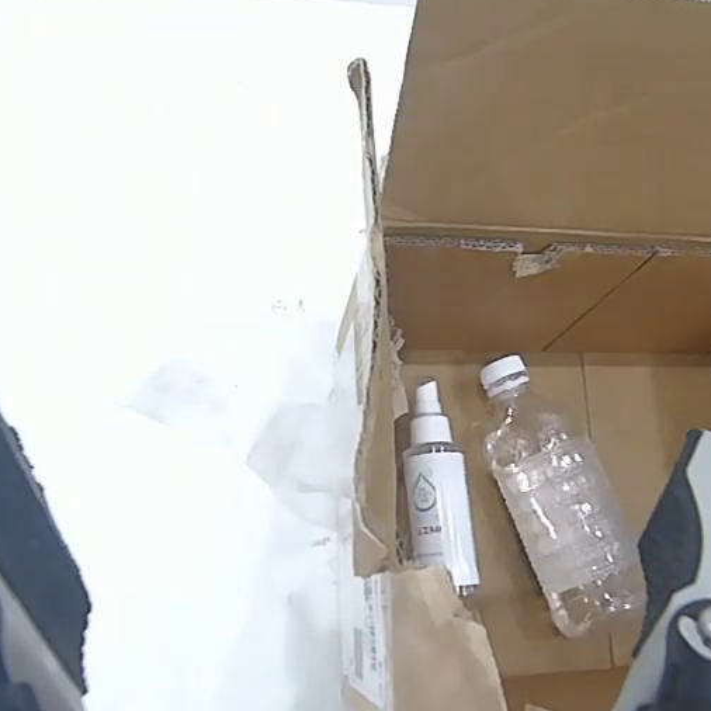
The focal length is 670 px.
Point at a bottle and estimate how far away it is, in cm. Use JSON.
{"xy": [581, 548], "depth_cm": 40.8}
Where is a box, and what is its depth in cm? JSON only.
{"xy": [662, 197], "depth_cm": 32.3}
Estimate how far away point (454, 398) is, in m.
0.48
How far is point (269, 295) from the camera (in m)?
0.48
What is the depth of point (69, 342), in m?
0.45
